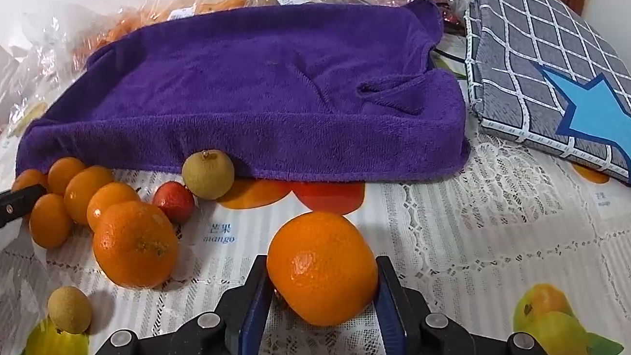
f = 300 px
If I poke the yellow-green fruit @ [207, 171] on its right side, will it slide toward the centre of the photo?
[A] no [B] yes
[A] no
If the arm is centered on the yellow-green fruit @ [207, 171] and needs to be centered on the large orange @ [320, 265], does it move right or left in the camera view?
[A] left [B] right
[B] right
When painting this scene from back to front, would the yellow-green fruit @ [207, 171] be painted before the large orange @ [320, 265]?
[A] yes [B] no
[A] yes
